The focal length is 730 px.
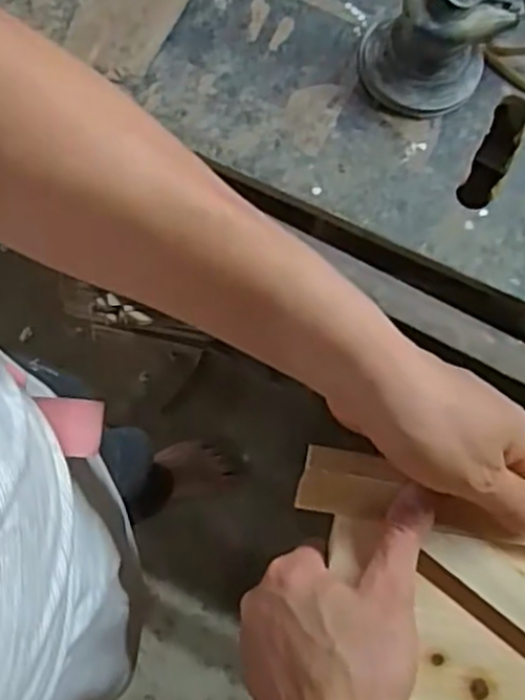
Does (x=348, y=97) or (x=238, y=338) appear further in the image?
(x=348, y=97)

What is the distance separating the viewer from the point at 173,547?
1.376m

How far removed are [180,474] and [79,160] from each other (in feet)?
3.760

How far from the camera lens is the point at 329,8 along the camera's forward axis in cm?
74.6

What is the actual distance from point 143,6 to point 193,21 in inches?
2.18

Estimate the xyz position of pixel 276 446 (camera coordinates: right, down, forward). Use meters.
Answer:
(0.026, 0.184, 1.375)

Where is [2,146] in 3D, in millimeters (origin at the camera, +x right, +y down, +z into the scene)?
(-103, -81, 288)

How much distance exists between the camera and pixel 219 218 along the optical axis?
322 mm

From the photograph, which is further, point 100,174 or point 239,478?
point 239,478

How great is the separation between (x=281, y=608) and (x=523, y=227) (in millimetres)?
469

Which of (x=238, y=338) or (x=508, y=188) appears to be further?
(x=508, y=188)

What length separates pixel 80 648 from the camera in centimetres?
39.8

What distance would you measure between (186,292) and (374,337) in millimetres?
92

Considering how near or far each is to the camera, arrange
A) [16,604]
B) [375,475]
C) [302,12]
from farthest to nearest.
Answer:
[302,12], [375,475], [16,604]

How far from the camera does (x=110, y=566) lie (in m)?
0.435

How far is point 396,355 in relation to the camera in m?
0.344

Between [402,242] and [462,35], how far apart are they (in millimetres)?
182

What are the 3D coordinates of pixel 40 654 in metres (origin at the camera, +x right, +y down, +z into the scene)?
(-0.097, 0.133, 0.312)

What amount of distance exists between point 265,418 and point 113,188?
3.602ft

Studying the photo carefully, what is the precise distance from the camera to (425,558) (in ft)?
1.327

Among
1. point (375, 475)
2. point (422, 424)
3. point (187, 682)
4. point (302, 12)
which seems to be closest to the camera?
point (422, 424)

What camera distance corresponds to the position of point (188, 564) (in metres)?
1.371

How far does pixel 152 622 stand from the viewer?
1342 mm
